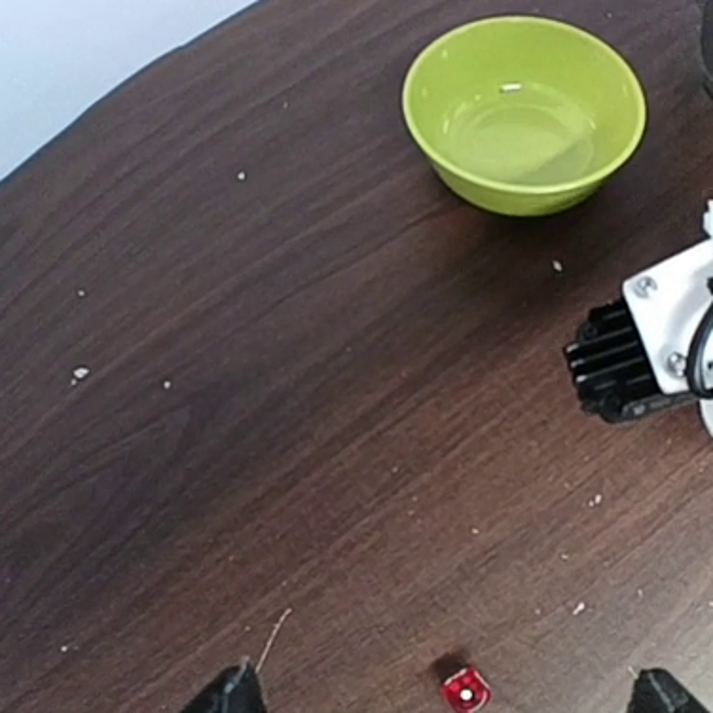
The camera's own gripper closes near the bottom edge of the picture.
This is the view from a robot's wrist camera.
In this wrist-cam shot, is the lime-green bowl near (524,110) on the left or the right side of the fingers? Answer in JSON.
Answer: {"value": "right"}
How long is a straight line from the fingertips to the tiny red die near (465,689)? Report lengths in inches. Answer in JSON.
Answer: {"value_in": 6.6}
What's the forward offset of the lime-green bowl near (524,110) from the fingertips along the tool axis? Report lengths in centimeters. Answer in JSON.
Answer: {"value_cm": 28.7}
